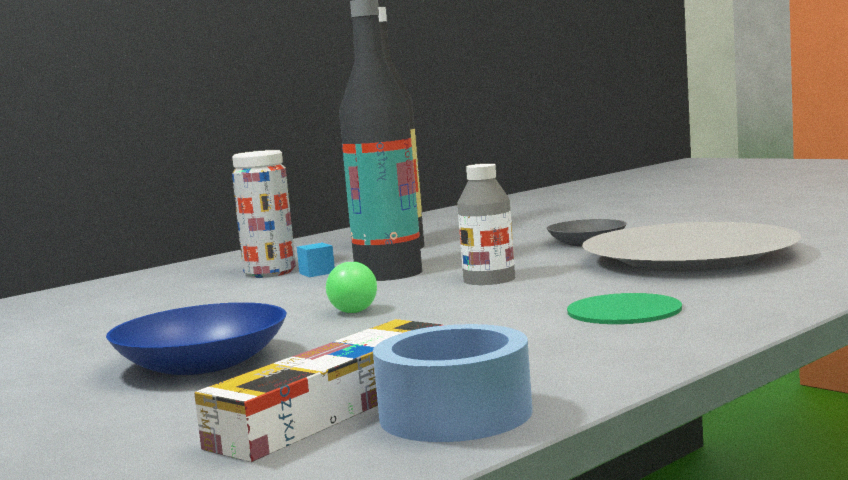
What's the 3D distance the bottle located at 378,157 to the ball located at 351,287?
About 19.7 cm

Give the depth of the coaster located at 624,308 relative to the camera.
About 92.3 cm

distance from camera to the jar located at 263,214?
About 121.2 cm

Ranking the surface at 684,245 and the surface at 607,32 by distance from the camera, which comes out farther?
The surface at 607,32

i need the depth for the bottle located at 378,157
About 113.1 cm

The surface at 354,155 or the ball located at 351,287: which one is farther away from the camera?
The surface at 354,155

